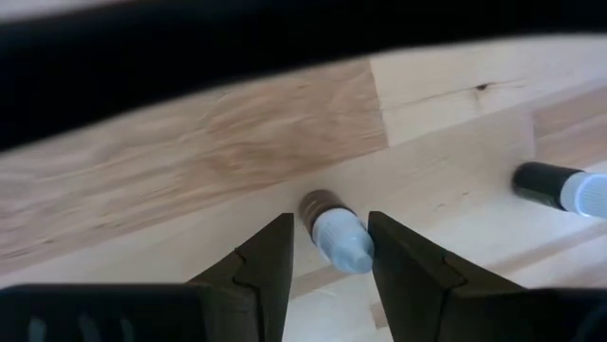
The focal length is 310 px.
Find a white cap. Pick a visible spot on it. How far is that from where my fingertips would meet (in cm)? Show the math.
Where the fingertips would meet: at (334, 228), depth ≈ 11.0 cm
White cap: at (584, 188), depth ≈ 12.2 cm
Forward = object depth − fingertip depth = 12.2 − 11.0 = 1.2 cm
Right of the fingertips ≈ 10.2 cm
Down from the fingertips ≈ -1.3 cm
Total distance = √(forward² + right² + down²) = √(1.2² + 10.2² + (-1.3)²) = 10.4 cm
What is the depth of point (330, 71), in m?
0.120
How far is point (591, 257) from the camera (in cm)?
16.8
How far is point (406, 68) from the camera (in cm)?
12.5
